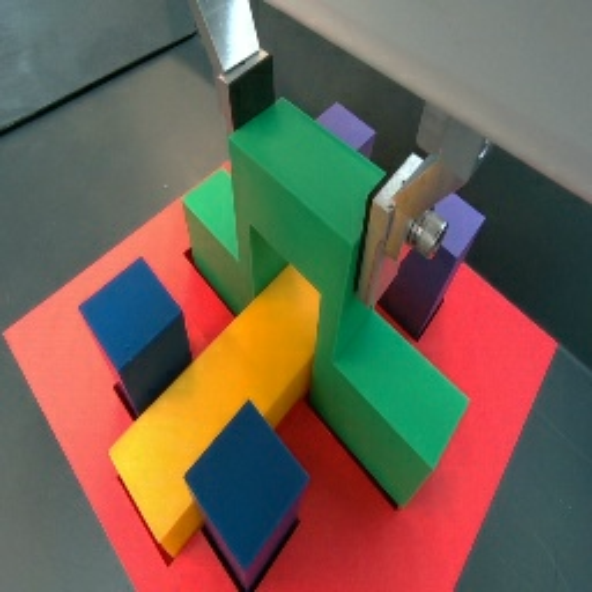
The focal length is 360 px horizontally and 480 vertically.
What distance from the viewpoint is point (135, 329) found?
0.461ft

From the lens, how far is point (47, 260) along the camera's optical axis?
28.3cm

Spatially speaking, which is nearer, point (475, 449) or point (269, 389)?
point (269, 389)

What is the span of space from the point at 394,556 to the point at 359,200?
0.121 metres

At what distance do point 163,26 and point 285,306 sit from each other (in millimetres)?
368

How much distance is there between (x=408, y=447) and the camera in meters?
0.141

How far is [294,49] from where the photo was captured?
0.369 meters

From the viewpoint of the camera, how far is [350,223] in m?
0.115

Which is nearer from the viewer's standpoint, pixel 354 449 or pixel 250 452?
pixel 250 452

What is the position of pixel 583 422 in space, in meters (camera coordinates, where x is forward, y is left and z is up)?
(0.255, -0.210, -0.068)

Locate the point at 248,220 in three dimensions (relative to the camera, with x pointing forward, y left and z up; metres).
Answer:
(0.155, 0.018, 0.024)

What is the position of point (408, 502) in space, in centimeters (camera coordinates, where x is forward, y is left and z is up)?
(17.1, -5.7, -7.4)

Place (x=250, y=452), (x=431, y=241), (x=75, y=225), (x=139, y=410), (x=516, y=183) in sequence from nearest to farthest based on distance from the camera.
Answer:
(x=431, y=241) → (x=250, y=452) → (x=139, y=410) → (x=516, y=183) → (x=75, y=225)

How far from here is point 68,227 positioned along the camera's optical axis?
299 millimetres

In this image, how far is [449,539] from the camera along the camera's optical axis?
0.541 ft

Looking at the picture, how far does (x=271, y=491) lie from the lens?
118 millimetres

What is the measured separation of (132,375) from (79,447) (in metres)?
0.059

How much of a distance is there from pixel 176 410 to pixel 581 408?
28.2cm

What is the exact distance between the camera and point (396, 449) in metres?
0.149

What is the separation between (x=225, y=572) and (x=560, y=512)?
0.214m

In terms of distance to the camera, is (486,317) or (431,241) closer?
(431,241)

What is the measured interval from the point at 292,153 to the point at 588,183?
0.092 m

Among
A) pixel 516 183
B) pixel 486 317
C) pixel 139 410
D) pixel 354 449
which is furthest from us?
pixel 516 183
